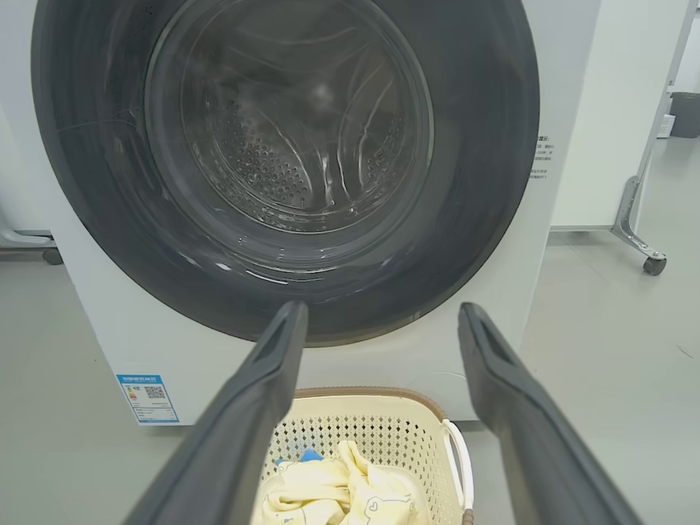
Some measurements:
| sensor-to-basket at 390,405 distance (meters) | 0.540 |
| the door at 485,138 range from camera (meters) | 0.367 |
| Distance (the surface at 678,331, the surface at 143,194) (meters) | 1.055 |
